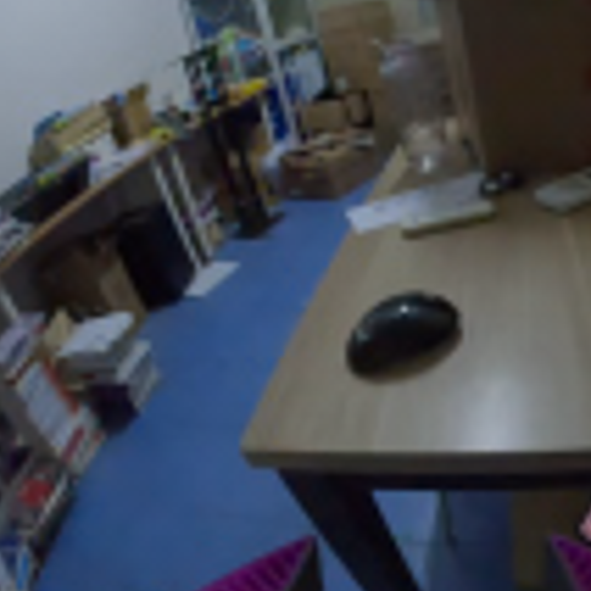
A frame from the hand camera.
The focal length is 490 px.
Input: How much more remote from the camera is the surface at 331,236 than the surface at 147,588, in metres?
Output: 1.402
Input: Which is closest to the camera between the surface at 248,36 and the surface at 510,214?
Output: surface at 510,214
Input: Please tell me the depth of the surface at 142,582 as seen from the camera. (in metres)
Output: 1.107
